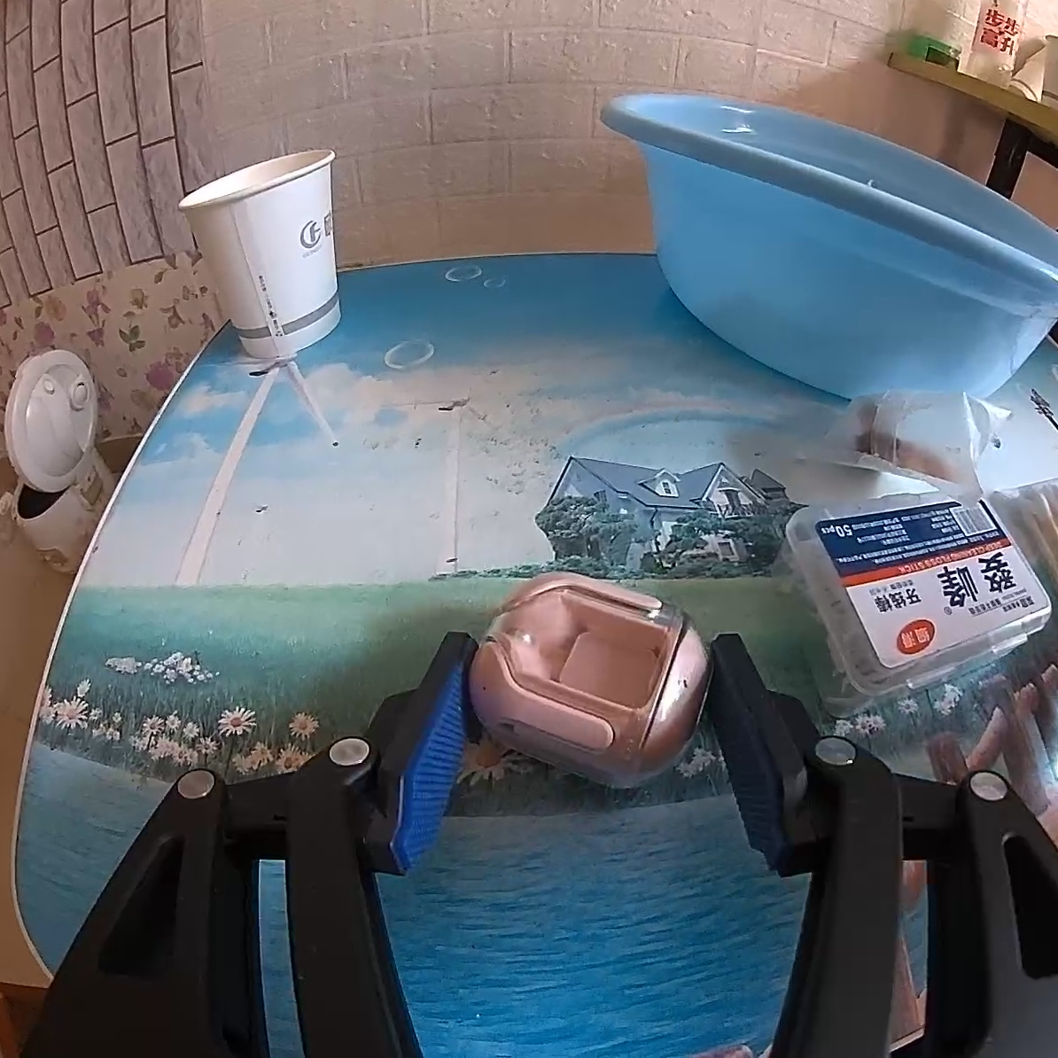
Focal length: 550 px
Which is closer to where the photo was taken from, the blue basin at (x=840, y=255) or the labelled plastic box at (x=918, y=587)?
the labelled plastic box
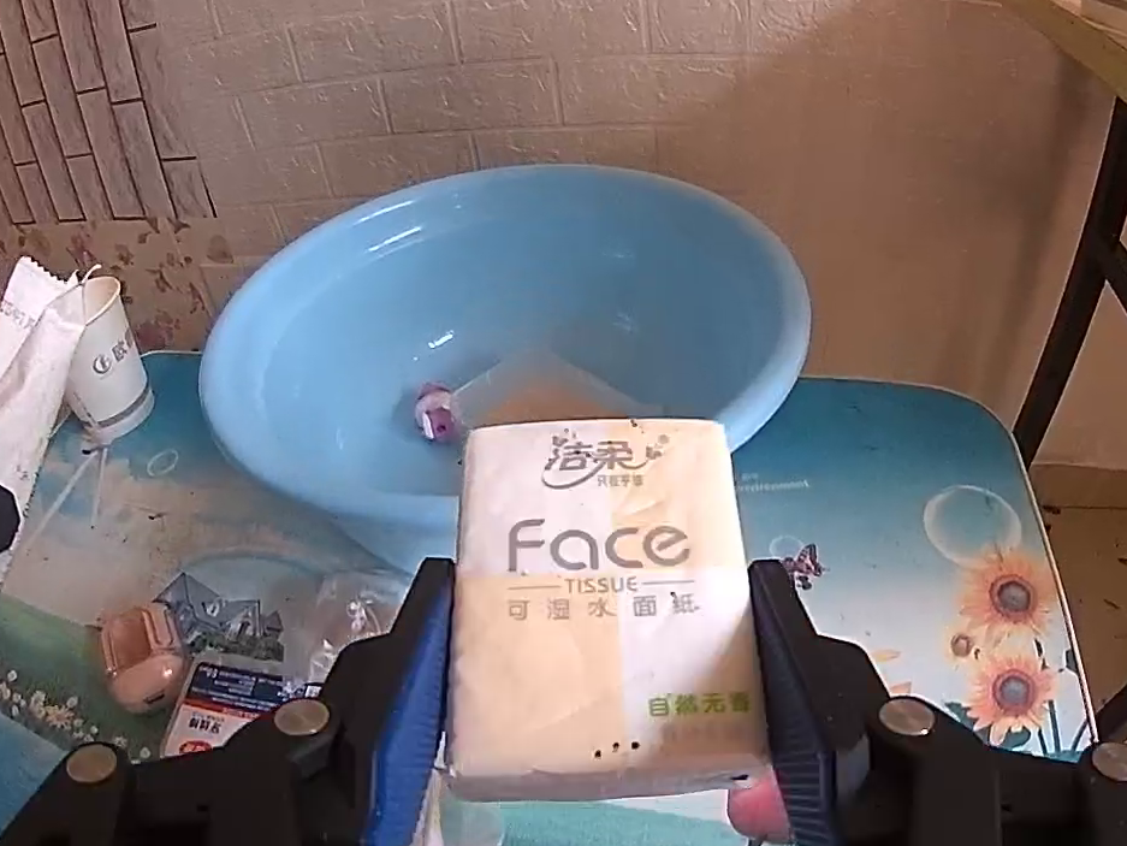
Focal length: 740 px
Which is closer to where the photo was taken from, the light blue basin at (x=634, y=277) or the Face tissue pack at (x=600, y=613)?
the Face tissue pack
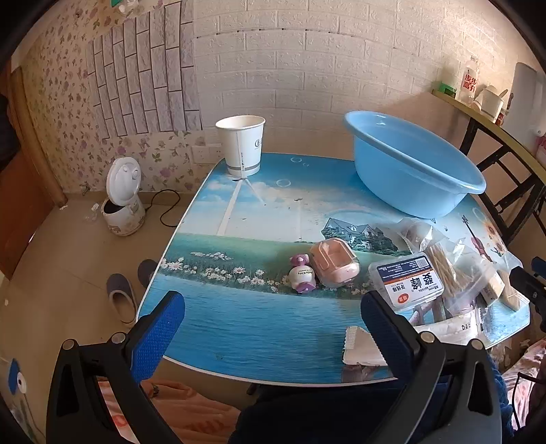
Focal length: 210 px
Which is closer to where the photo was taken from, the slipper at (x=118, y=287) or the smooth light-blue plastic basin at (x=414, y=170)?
the smooth light-blue plastic basin
